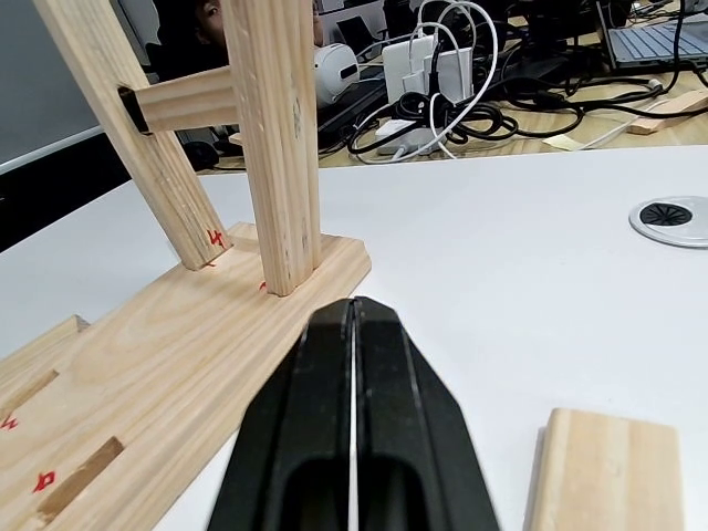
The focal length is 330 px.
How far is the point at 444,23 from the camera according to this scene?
43.4cm

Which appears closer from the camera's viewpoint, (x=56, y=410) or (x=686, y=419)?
(x=686, y=419)

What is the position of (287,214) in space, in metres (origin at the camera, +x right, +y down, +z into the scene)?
(-0.035, -0.037, 0.176)

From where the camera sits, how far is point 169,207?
237mm

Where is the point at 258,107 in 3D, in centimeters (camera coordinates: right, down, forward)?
(-4.0, -7.4, 14.1)

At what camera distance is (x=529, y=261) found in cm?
21.3

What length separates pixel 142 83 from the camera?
221 mm

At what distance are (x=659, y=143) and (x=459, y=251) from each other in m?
0.250

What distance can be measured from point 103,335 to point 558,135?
464 millimetres

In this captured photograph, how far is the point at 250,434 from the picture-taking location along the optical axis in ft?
0.199

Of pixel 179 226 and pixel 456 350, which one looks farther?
pixel 179 226

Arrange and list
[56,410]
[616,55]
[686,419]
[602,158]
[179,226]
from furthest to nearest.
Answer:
[616,55] → [602,158] → [179,226] → [56,410] → [686,419]

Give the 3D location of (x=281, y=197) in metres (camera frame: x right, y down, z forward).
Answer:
(-0.036, -0.044, 0.168)

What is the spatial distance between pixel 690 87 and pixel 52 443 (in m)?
0.677

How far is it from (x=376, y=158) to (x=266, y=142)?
12.78 inches

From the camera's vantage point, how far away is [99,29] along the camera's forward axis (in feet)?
0.665

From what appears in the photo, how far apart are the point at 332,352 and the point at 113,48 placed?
258 mm

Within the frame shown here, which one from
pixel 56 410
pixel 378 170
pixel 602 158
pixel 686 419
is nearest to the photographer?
pixel 686 419

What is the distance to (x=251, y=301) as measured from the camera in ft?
0.683

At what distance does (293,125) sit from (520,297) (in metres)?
0.152

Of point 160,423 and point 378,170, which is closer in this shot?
point 160,423

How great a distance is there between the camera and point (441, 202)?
0.965 feet

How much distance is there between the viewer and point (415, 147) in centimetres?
42.4
